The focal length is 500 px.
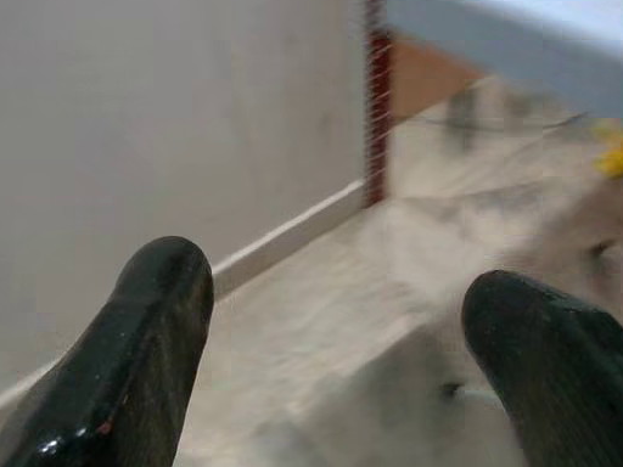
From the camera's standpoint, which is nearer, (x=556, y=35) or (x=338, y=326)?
(x=556, y=35)

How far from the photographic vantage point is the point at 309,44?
35.01 inches

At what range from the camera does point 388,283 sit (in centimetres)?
108.1

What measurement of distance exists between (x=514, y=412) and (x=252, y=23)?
2.696 ft

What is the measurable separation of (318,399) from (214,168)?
0.47 meters

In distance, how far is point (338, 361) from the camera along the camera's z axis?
965mm

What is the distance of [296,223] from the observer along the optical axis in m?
1.11

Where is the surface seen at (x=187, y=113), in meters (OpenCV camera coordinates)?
(-0.201, -0.194, 0.816)

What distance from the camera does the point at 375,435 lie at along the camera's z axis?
2.877 ft

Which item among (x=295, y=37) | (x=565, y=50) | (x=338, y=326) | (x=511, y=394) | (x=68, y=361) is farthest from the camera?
(x=338, y=326)

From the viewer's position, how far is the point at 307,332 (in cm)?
101.1

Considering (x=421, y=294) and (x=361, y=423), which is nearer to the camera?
(x=361, y=423)

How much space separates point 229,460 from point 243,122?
59.9cm

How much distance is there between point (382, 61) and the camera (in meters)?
0.99

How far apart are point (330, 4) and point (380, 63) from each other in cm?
16.8

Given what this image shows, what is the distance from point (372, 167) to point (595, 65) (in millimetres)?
904

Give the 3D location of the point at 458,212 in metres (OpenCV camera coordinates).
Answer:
(0.359, -0.051, 1.219)

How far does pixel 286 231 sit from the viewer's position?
110.3cm

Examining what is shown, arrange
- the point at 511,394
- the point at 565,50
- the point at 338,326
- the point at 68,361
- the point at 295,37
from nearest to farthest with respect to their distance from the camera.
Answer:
1. the point at 68,361
2. the point at 511,394
3. the point at 565,50
4. the point at 295,37
5. the point at 338,326

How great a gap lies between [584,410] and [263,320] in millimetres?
995

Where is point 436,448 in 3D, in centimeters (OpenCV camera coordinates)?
(22.1, 38.0, 86.0)

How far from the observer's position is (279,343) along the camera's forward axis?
999mm

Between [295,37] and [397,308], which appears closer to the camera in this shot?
[295,37]
